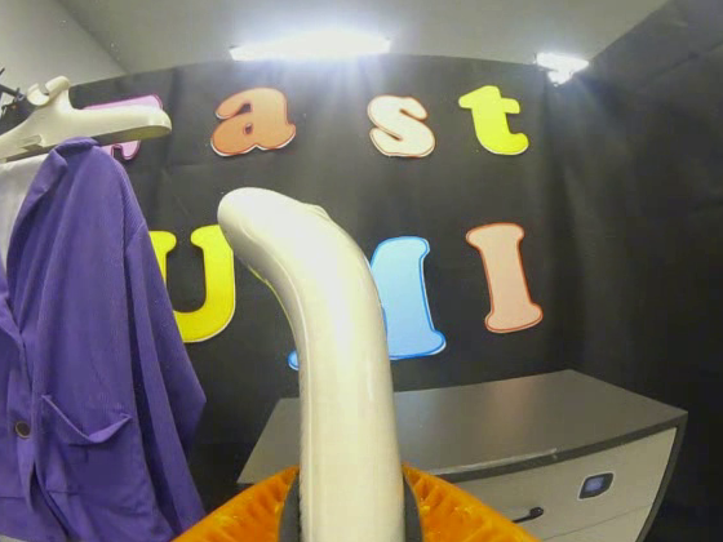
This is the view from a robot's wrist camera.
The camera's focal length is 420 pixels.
Find the distance between point column 119, row 47 and the camera. -> 251.6 centimeters
Find the distance between point column 417, row 142 and the camera. -> 107.2 centimeters
Find the distance between point column 295, row 16 and the camera. -> 251.5 centimeters
Find the distance between point column 448, row 283 and the camera. -> 97.3 centimeters
Find the distance between point column 468, row 506 and the camera. -> 10.0 centimeters
Find the distance between point column 145, row 431 and the camera. -> 38.4 centimeters
